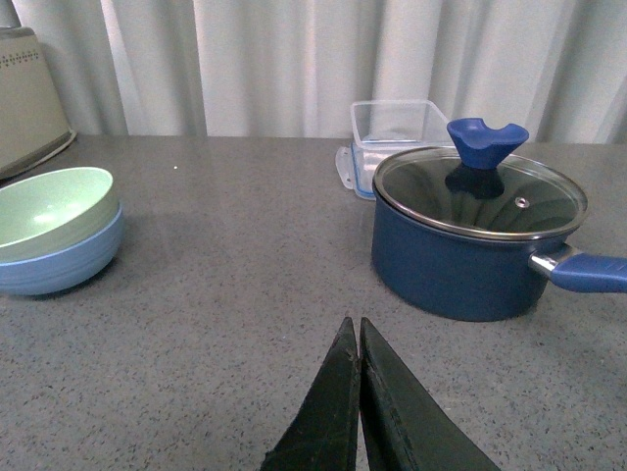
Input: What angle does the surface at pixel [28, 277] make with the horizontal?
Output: ~80 deg
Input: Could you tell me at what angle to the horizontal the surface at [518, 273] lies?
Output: ~84 deg
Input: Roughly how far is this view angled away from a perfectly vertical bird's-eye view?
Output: ~58 deg
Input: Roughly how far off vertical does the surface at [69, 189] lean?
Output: ~9 deg
